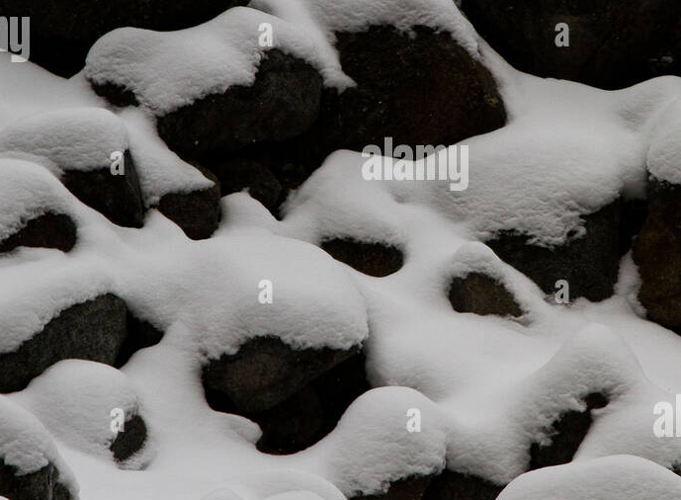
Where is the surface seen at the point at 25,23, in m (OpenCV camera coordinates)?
(-1.94, -1.40, 9.32)

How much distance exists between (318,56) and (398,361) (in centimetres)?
222

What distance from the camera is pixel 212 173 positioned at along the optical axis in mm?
8899

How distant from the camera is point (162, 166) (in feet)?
28.1

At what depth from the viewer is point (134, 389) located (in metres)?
7.55

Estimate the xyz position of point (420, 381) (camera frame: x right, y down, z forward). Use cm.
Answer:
(42, 69, 790)

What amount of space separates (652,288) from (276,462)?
263cm

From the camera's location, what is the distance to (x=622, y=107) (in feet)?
31.3

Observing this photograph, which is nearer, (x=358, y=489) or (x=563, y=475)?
(x=563, y=475)

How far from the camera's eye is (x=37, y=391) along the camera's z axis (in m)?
7.27

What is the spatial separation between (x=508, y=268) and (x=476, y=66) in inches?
59.2

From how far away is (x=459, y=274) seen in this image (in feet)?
27.8

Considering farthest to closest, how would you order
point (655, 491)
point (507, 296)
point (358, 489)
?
point (507, 296) > point (358, 489) > point (655, 491)

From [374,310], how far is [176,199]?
4.28ft

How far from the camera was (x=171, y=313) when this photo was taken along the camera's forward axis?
7913 mm

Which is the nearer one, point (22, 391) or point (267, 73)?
point (22, 391)

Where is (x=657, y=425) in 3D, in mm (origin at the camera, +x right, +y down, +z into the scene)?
(1513, 838, 7134)

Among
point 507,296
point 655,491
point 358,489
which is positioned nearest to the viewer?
point 655,491

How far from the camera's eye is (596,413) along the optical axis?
289 inches

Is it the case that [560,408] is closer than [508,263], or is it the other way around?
[560,408]

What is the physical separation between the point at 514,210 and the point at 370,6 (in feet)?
5.33

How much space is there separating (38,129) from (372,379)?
2.29m

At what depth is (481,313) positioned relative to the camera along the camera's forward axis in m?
8.48
